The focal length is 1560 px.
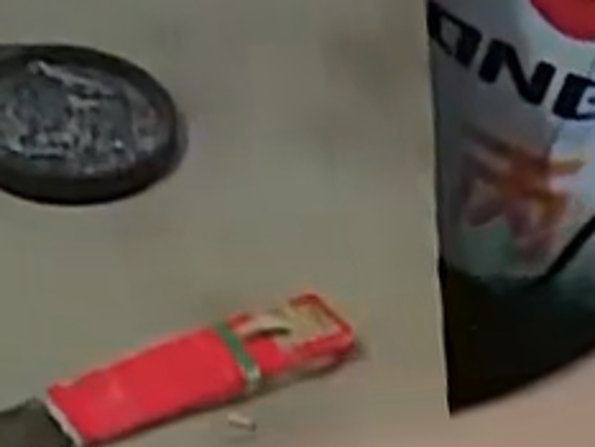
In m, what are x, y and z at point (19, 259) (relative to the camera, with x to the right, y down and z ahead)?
(-0.076, 0.010, 0.423)

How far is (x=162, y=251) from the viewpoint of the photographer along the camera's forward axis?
17.22 inches

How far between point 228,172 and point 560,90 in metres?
0.414

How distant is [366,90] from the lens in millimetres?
508

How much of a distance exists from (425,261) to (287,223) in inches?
1.60

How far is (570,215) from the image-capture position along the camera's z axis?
899mm

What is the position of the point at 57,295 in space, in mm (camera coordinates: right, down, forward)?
(-64, 19, 414)

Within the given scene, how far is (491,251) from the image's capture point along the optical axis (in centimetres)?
89.6

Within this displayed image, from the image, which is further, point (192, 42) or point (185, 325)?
point (192, 42)

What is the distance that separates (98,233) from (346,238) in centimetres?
7.3

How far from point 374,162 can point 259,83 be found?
44mm

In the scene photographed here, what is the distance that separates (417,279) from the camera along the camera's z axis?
454 mm

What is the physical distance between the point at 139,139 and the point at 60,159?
0.089ft

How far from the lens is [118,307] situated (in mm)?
417

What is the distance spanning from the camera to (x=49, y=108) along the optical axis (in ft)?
1.526

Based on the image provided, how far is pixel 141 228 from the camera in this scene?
0.442 m

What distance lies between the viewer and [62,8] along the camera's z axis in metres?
0.483

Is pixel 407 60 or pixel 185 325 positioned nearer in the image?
pixel 185 325

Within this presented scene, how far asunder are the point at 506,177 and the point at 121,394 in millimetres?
525

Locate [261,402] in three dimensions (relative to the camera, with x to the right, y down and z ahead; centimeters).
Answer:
(-0.9, 4.5, 39.9)
